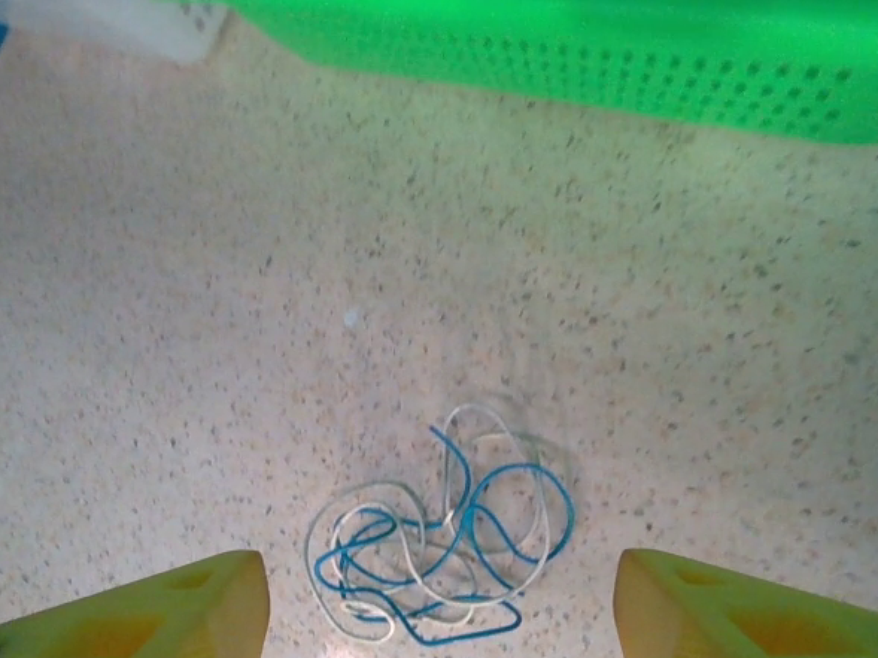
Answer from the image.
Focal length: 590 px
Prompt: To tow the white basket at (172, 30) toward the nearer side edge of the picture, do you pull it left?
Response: Yes

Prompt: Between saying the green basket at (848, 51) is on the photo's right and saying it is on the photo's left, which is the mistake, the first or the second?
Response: The second

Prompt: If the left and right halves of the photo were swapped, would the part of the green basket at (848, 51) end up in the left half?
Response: Yes

